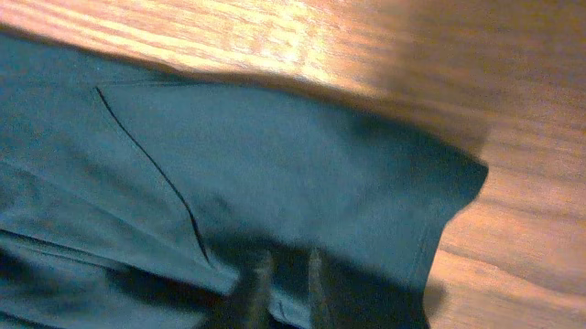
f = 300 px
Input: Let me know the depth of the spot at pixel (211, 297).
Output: 18.9 centimetres
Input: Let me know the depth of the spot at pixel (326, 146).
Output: 14.5 centimetres
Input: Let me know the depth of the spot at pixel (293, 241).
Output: 16.4 centimetres
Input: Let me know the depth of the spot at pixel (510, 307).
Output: 15.1 centimetres
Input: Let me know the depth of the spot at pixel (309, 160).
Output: 15.0 centimetres
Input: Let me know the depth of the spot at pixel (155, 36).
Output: 14.9 centimetres
